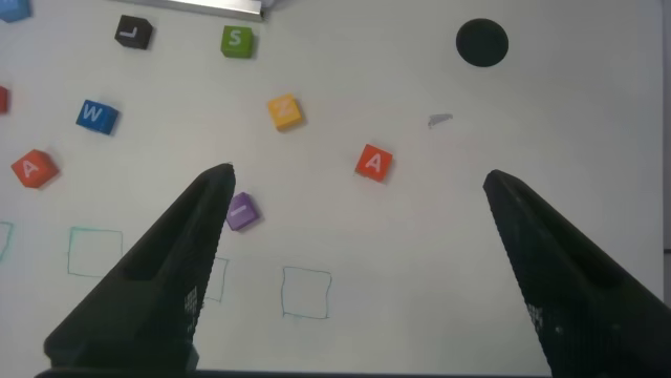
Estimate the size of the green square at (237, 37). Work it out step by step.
True size ≈ 3.4 cm
Opposite edges: (236, 57), (238, 26)
Apparent size = √((238 - 236)² + (57 - 26)²) = 31 px
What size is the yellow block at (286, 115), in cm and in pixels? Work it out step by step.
True size ≈ 3.2 cm
Opposite edges: (279, 98), (290, 125)
Apparent size = √((290 - 279)² + (125 - 98)²) = 29 px
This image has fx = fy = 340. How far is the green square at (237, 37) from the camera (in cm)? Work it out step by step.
Distance = focal length · true size / apparent size = 340 · 3.4 / 31 = 37.3 cm
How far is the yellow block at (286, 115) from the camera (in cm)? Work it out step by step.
Distance = focal length · true size / apparent size = 340 · 3.2 / 29 = 37.5 cm
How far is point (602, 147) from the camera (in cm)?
36.7
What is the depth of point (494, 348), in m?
0.340
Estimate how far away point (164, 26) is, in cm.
39.2
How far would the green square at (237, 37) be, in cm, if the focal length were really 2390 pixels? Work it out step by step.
Distance = focal length · true size / apparent size = 2390 · 3.4 / 31 = 262.1 cm
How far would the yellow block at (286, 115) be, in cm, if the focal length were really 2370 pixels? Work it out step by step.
Distance = focal length · true size / apparent size = 2370 · 3.2 / 29 = 261.5 cm
